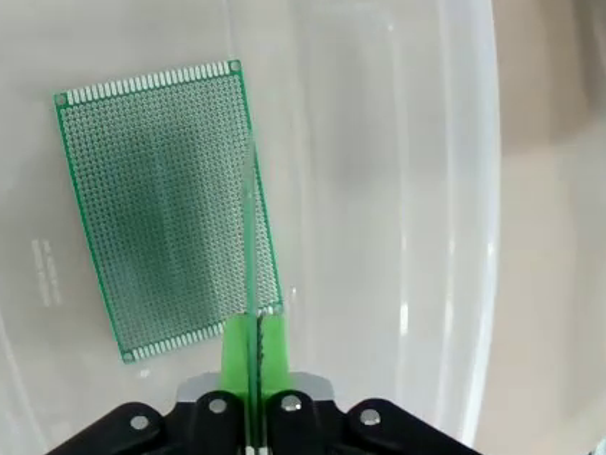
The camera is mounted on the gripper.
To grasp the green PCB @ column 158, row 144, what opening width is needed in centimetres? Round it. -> About 8 cm across.
